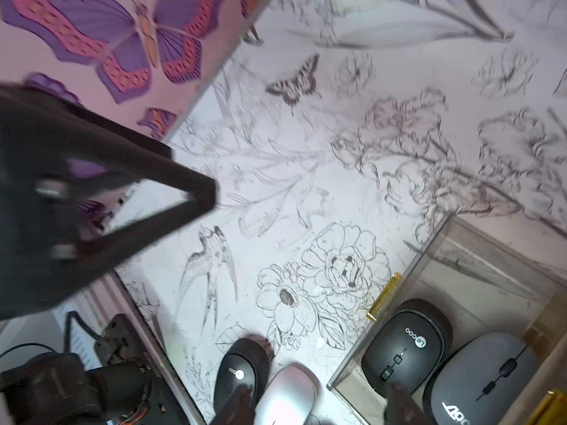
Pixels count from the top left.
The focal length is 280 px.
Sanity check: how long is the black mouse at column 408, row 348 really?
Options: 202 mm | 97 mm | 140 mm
97 mm
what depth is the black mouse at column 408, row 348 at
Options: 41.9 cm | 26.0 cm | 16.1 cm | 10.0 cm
26.0 cm
